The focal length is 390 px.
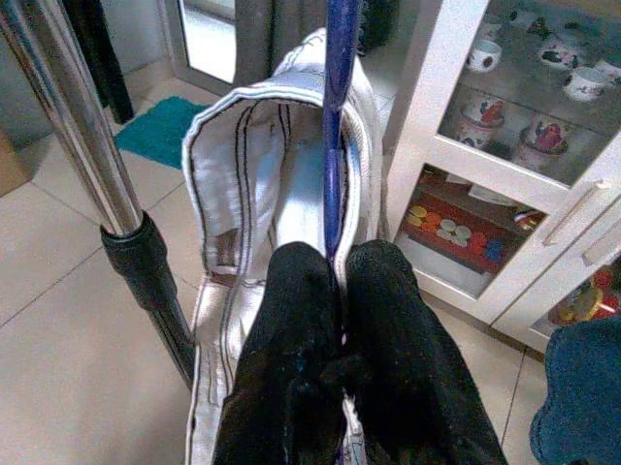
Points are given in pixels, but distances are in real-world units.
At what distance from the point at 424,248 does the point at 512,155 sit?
34.3cm

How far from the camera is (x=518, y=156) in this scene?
644 mm

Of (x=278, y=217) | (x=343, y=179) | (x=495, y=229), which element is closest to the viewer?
(x=343, y=179)

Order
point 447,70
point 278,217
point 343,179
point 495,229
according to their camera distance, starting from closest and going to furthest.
point 343,179
point 278,217
point 447,70
point 495,229

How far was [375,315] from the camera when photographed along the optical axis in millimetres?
70

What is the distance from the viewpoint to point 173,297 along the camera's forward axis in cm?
20.1

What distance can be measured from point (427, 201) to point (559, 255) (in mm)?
297

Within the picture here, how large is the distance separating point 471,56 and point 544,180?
0.732 ft

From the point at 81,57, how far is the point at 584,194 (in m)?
0.664

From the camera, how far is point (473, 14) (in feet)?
1.695

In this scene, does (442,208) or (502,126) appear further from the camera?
(442,208)

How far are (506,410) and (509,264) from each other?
1.066 feet

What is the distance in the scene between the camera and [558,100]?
592 millimetres

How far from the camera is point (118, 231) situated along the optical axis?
189 millimetres

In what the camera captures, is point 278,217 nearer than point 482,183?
Yes

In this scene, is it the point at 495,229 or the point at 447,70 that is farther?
the point at 495,229

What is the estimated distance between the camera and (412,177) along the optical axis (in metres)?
0.736

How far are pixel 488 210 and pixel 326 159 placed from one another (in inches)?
29.42

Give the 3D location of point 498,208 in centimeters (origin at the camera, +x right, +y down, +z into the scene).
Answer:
(35.2, -3.7, 74.3)

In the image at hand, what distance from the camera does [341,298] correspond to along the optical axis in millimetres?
79

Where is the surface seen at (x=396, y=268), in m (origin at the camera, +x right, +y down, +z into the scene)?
(0.017, 0.008, 0.081)

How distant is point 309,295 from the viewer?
7.2 cm

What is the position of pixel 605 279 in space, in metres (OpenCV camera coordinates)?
(0.534, 0.093, 0.712)
